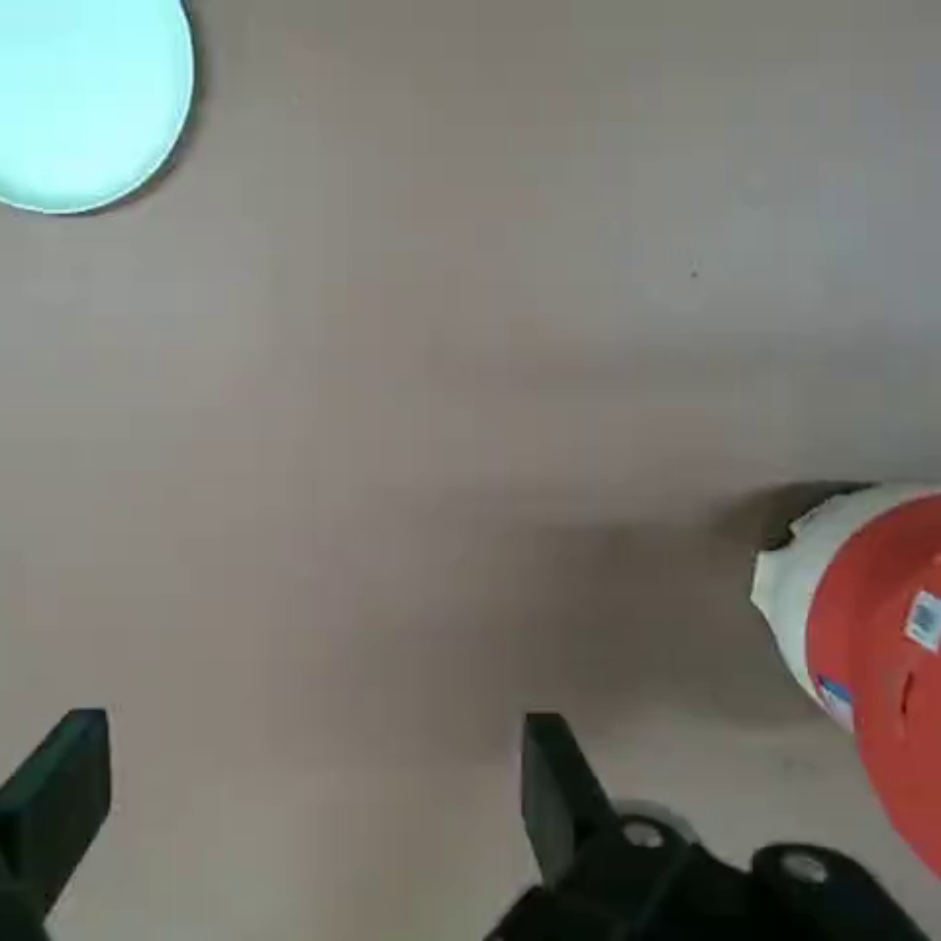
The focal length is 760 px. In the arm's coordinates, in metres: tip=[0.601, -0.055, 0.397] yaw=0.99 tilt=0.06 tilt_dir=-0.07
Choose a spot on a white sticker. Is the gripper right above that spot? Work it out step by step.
White sticker: at (928, 620)
Spot straight below the gripper: (342, 452)
Error right in the image ≈ 0.312 m
Error up in the image ≈ -0.068 m
Image right, in the arm's axes = (cos(yaw), sin(yaw)) = (cos(0.99), sin(0.99)) = (0.549, 0.836)
Image up, in the arm's axes = (-sin(yaw), cos(yaw)) = (-0.836, 0.549)
Move = error right × image right + error up × image up = 0.312 × (0.549, 0.836) + (-0.068) × (-0.836, 0.549) = (0.228, 0.224) m
Goal = tip + move = (0.601, -0.055) + (0.228, 0.224) = (0.829, 0.169) m
Length of the move = √(0.228² + 0.224²) = 0.320 m
Lined up (within 0.02 m)? 0.320 ≥ 0.02, so no
